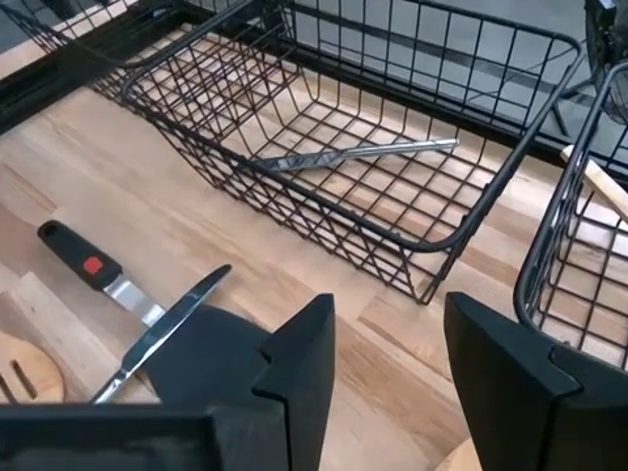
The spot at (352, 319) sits 32.3 centimetres from the camera.
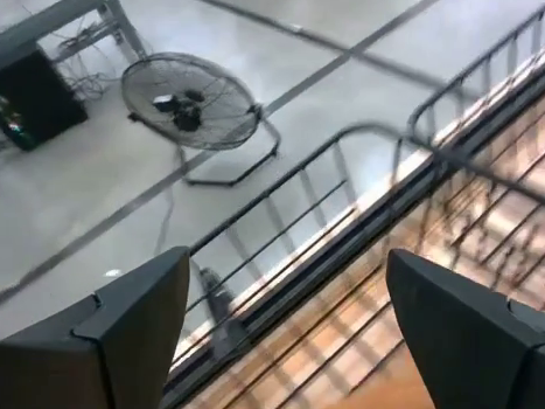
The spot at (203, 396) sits 27.0 centimetres from the camera.
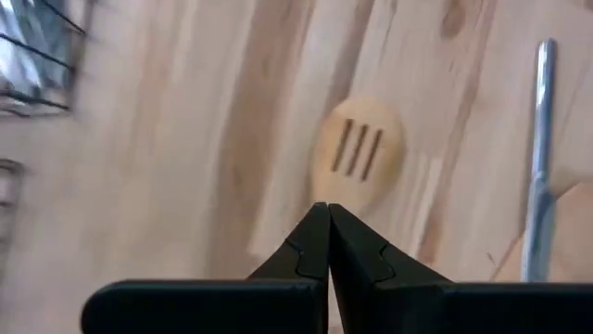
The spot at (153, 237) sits 23.3 centimetres from the camera.
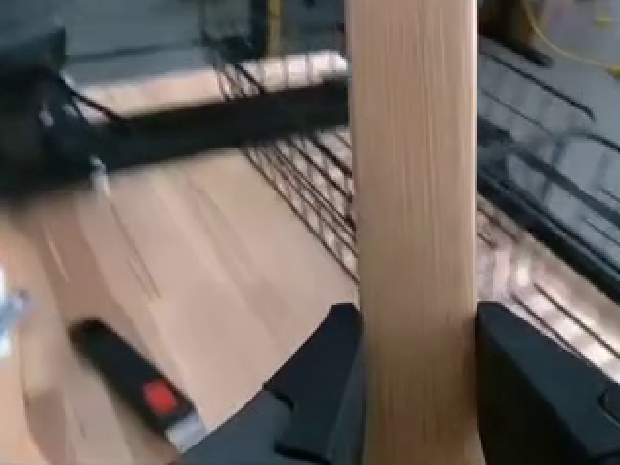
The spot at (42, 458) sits 36.0 centimetres from the camera.
